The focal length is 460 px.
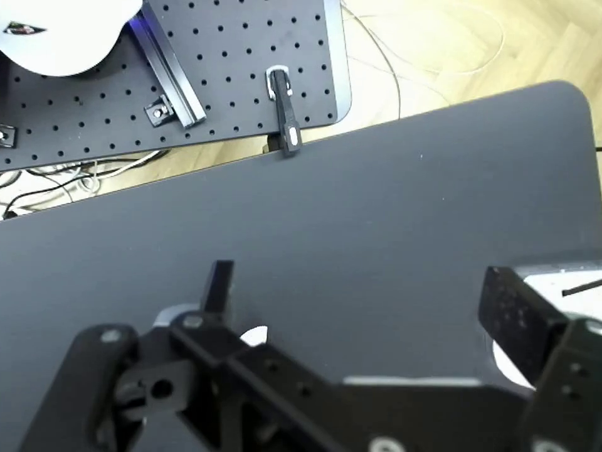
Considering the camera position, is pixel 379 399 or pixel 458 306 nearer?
pixel 379 399

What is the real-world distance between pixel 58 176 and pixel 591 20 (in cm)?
185.0

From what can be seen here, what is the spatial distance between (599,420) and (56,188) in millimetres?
1248

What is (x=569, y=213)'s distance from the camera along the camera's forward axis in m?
0.694

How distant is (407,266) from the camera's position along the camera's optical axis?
0.654 meters

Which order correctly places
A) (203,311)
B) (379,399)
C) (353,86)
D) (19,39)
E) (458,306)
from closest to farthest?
(379,399) → (203,311) → (19,39) → (458,306) → (353,86)

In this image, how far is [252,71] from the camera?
0.580 metres

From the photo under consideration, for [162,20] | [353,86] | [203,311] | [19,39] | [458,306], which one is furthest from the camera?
[353,86]

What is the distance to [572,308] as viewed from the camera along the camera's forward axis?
69.2 cm

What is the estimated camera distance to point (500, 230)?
26.61 inches

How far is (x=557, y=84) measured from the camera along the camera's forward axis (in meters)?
0.669

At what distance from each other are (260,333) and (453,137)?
1.233ft

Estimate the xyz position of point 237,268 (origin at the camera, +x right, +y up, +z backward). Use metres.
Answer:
(-0.085, -0.056, -0.607)

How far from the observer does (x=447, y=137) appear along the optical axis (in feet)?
2.118

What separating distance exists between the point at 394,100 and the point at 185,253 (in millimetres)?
1191

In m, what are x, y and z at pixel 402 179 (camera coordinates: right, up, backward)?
(0.139, 0.063, -0.640)

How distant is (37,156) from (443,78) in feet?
4.598

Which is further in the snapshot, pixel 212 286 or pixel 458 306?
pixel 458 306

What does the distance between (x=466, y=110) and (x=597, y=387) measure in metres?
0.614

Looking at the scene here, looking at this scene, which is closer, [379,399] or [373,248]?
[379,399]

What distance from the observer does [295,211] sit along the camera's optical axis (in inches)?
24.20

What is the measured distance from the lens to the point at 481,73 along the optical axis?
1637 mm

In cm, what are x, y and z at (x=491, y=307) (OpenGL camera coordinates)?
(6.4, -2.8, -15.9)
